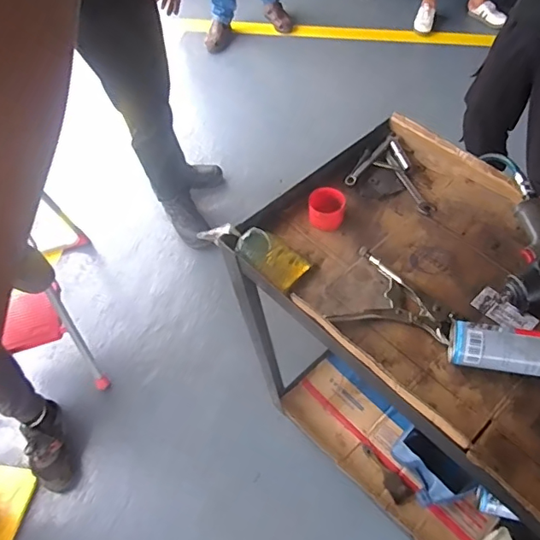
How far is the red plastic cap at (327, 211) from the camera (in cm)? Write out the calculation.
Opposite edges: (327, 186), (327, 231)
Physical size parallel to the image plane ≈ 8.4 cm
Size in the image = 231 − 186 = 45 px
Focal length ≈ 500 px
Distance from the camera = focal length × physical size / size in the image = 500 × 8.4 / 45 = 93.3 cm
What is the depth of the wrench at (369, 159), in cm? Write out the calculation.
Opposite edges: (393, 137), (346, 185)
Physical size parallel to the image plane ≈ 13.7 cm
Size in the image = √((393 − 346)² + (185 − 137)²) = 67 px
Distance from the camera = focal length × physical size / size in the image = 500 × 13.7 / 67 = 102.2 cm
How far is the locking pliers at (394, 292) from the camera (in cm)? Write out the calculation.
Opposite edges: (361, 248), (447, 345)
Physical size parallel to the image plane ≈ 21.3 cm
Size in the image = √((447 − 361)² + (345 − 248)²) = 130 px
Distance from the camera = focal length × physical size / size in the image = 500 × 21.3 / 130 = 81.9 cm
